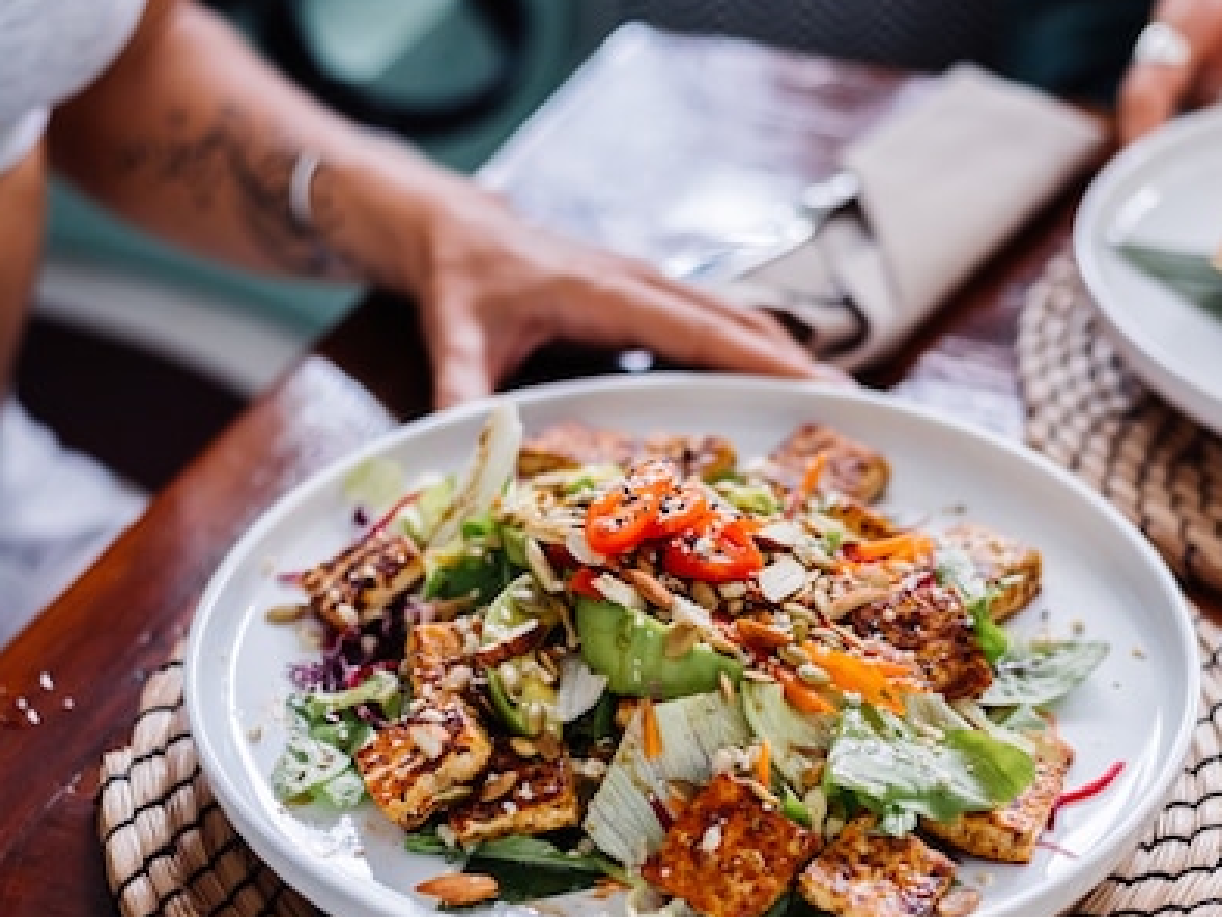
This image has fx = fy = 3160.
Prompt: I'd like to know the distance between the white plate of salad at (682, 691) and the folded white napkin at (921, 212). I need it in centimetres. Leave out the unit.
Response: 33.4

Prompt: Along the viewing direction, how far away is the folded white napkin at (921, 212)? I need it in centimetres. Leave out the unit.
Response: 113.3

